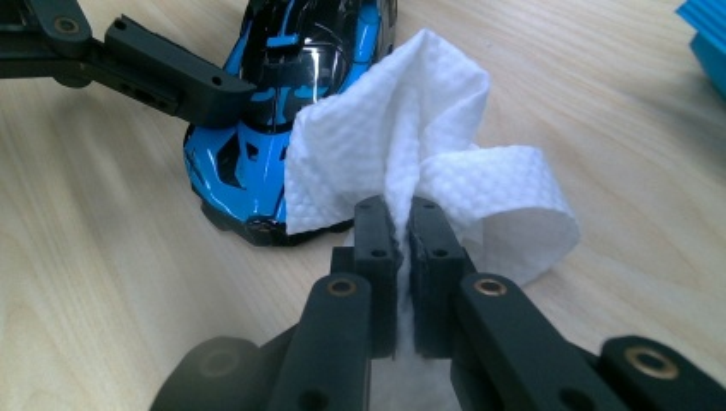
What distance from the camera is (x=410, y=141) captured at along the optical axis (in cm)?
9.3

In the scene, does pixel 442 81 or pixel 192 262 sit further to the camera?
pixel 192 262

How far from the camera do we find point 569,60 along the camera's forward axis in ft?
0.480

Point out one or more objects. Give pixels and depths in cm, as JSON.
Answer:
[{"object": "car", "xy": [283, 77], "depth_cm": 13.5}, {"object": "wipe", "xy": [411, 136], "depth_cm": 9.3}]

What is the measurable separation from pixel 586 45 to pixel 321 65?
0.107m

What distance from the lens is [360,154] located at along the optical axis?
90 millimetres

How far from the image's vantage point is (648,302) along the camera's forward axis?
0.099m

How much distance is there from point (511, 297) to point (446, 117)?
5.0 centimetres

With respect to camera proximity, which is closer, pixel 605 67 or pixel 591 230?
pixel 591 230

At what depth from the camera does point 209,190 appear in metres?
0.128

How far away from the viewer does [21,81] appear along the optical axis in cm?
21.8

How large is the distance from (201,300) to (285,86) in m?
0.080

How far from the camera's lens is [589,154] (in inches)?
4.88

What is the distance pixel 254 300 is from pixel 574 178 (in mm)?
111

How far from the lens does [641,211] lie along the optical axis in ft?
0.365

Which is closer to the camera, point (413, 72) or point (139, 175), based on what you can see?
point (413, 72)

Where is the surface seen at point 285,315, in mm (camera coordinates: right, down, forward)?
(-24, 35, 116)

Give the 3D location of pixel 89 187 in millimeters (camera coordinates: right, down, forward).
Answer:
(-119, -8, 162)
